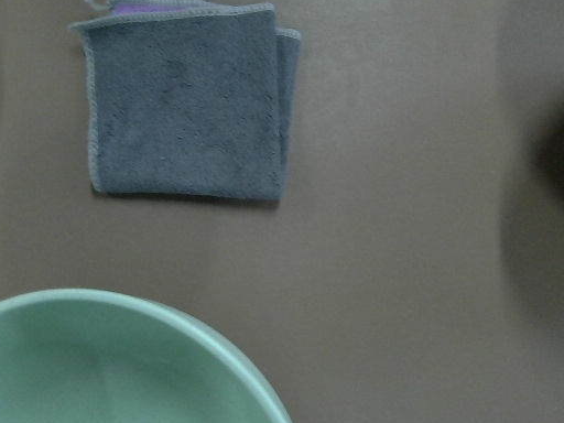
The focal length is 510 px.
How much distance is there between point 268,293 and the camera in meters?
0.326

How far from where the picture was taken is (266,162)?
0.316 metres

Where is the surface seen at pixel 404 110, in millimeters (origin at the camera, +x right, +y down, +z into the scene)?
(79, -65, 334)

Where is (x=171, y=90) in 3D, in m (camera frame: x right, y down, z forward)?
(-0.069, -0.075, 0.318)

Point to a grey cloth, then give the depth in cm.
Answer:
(188, 100), 31.8 cm

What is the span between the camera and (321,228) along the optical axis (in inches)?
12.94

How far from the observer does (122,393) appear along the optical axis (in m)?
0.199

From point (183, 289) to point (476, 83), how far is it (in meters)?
0.231

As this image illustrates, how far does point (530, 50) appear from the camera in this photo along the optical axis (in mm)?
336

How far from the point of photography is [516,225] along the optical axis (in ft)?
1.087

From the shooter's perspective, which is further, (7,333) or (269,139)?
(269,139)

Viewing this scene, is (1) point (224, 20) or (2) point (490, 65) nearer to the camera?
(1) point (224, 20)

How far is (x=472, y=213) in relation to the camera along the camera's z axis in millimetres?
331

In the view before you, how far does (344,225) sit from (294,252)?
3.6 centimetres

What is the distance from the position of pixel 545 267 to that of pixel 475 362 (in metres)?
0.076

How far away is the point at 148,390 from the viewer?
0.200 m

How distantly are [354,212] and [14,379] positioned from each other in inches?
8.46

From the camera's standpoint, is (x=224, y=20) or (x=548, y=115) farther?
(x=548, y=115)
